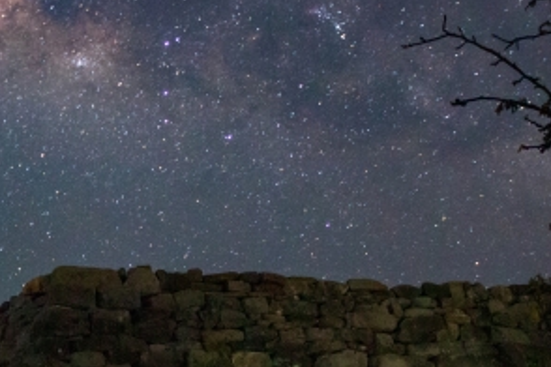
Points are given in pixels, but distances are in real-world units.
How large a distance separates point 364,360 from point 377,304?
2.63ft

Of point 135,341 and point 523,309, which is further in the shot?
point 523,309

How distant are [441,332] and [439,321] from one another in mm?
150

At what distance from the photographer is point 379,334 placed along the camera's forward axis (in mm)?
12386

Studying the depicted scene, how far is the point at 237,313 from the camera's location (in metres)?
11.8

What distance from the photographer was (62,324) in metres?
10.9

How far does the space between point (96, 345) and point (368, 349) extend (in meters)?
3.17

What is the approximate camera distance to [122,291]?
11.5 meters

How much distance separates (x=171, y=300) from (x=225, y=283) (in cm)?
72

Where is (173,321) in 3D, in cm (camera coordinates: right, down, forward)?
(-111, 151, 1153)

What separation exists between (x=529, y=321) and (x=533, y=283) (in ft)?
1.74

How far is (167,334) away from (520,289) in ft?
15.4

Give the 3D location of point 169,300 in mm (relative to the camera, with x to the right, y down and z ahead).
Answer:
(-1164, 1294, 11629)

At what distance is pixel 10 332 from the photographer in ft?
37.7

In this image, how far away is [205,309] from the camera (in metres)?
11.8

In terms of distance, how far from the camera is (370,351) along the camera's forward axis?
1219cm

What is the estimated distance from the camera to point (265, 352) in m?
11.7

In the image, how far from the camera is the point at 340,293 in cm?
1249

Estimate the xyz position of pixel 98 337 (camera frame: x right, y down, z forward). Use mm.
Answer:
(-1860, 1632, 11024)
